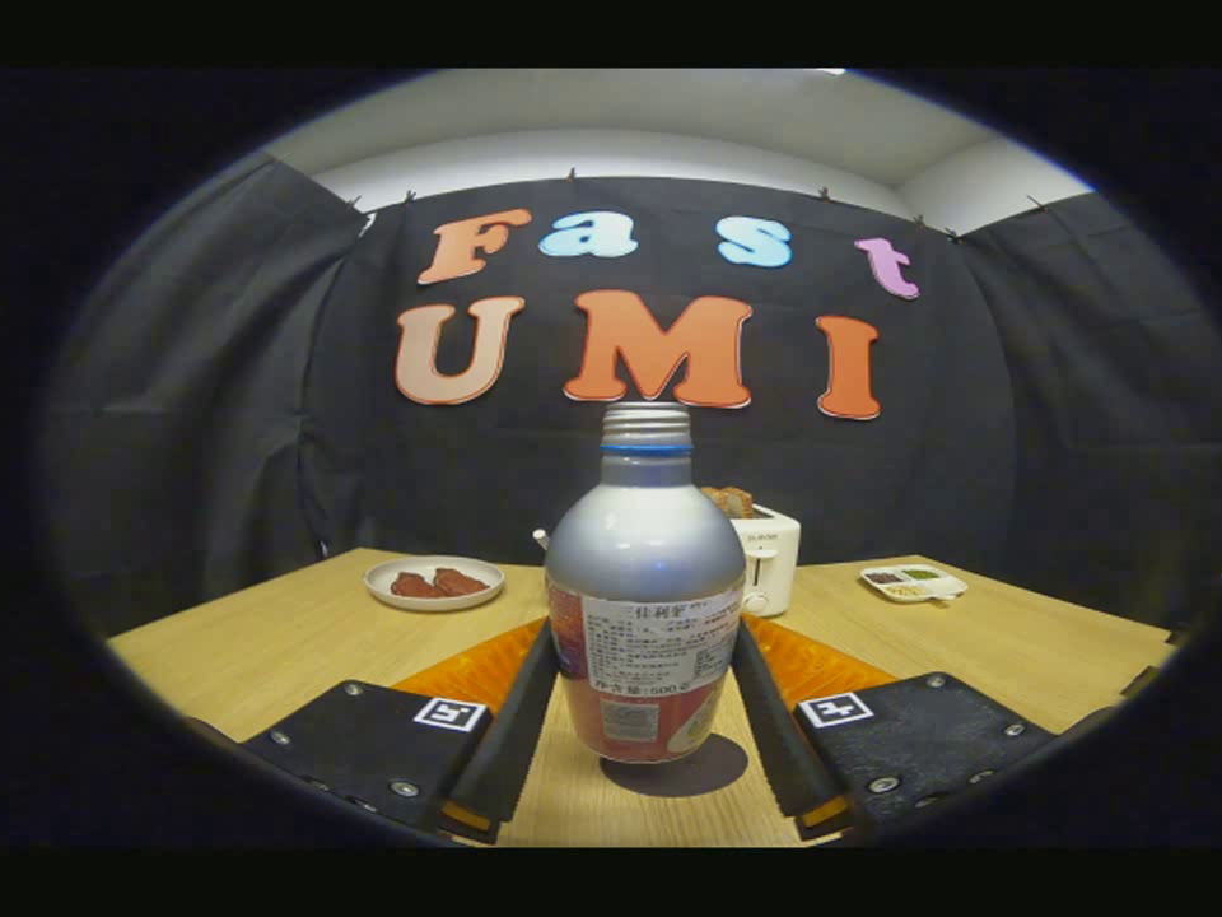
the bottle near 643,599 grasp width: 6 centimetres
